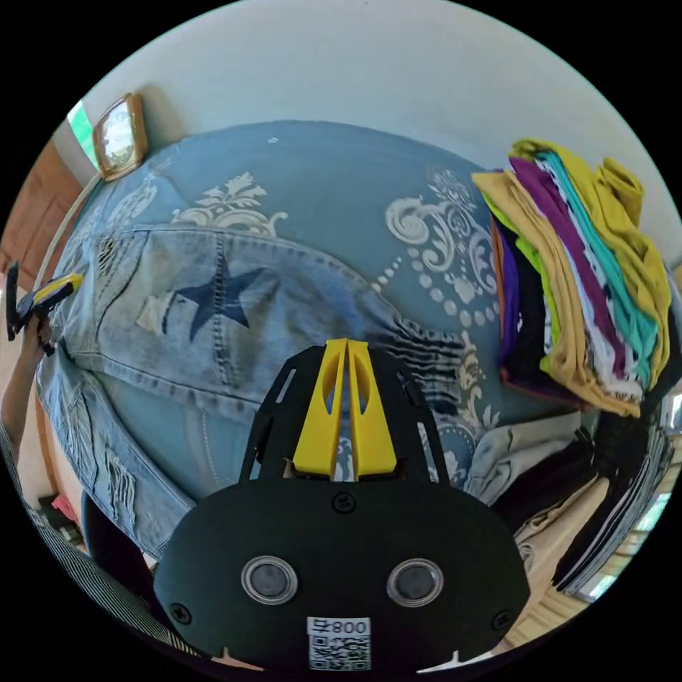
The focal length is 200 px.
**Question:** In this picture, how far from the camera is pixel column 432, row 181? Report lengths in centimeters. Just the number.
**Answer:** 31.1

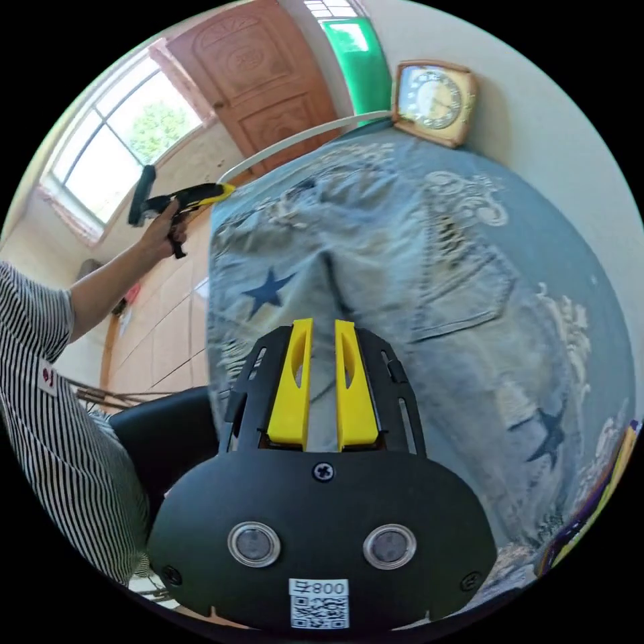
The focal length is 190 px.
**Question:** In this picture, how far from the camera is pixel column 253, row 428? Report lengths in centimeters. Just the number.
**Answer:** 6.1

